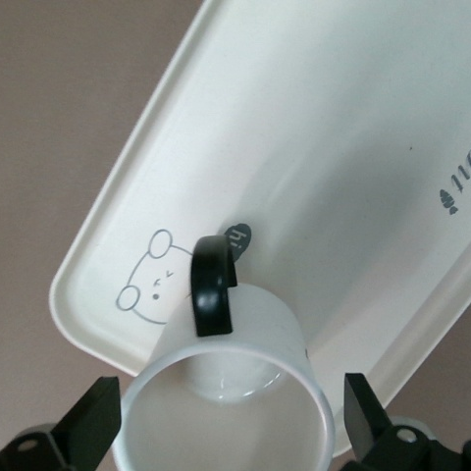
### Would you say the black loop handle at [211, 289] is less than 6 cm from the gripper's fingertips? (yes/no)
Yes

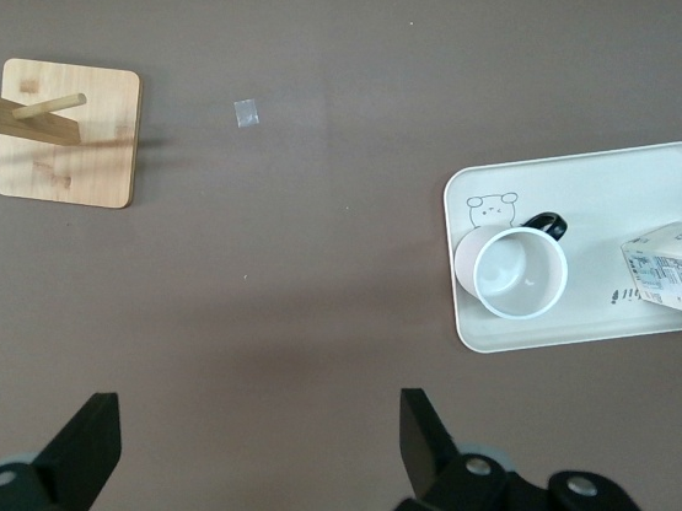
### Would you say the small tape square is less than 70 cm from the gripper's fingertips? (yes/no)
Yes

